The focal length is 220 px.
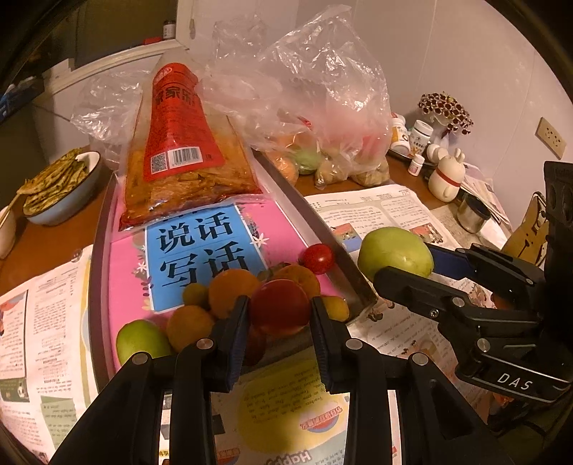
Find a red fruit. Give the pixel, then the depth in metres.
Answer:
(280,308), 0.105 metres

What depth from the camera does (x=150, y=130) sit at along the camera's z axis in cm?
21.1

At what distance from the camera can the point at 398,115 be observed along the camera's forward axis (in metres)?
0.53

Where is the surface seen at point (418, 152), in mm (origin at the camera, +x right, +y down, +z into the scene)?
(336, -229, 436)

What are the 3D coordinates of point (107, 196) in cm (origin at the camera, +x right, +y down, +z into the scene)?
(-22.8, -6.4, 21.7)

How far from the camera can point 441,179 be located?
343mm

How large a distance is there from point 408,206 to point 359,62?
246mm

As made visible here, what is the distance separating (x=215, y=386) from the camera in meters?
0.06

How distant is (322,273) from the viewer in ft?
0.65

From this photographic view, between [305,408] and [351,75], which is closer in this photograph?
[305,408]

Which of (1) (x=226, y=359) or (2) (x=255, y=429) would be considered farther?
(2) (x=255, y=429)

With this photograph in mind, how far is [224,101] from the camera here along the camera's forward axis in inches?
8.44

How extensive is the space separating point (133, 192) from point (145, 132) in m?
0.08

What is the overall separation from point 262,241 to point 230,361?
16.3cm

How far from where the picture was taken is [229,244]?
0.22 metres

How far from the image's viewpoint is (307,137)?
28.0 centimetres

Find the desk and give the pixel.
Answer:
(54, 247)

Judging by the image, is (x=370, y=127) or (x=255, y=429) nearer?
(x=255, y=429)

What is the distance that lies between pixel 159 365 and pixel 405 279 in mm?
119
